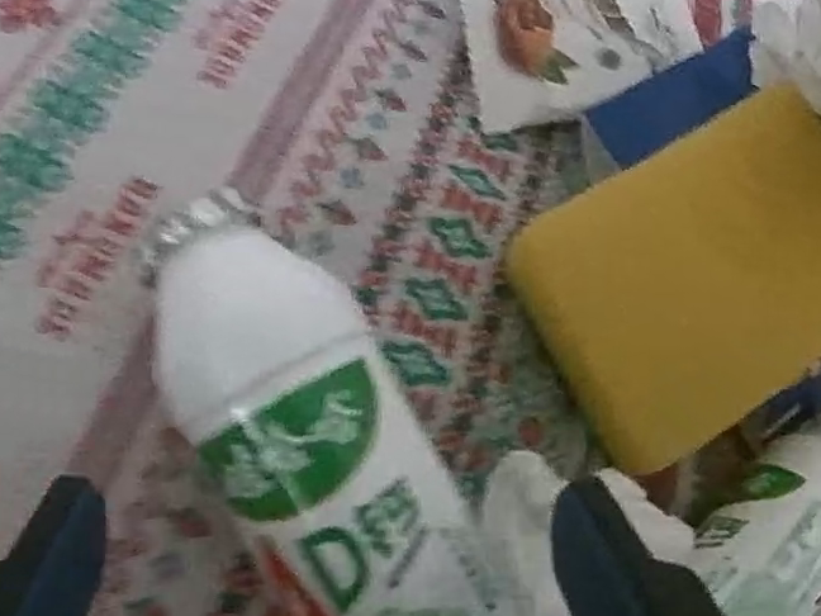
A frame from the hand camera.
Q1. open gripper how much for the green label seen at 305,444? Tell me briefly.
A1. 0.017 metres or so.

Q2. Measure longest side of the green label seen at 305,444. Tell me briefly.
A2. Roughly 0.028 metres at its longest.

Q3. For the yellow sponge seen at 692,283 and the green label seen at 305,444, whose distance to the camera is larger? Tell me briefly.
A3. The yellow sponge is the farther one.

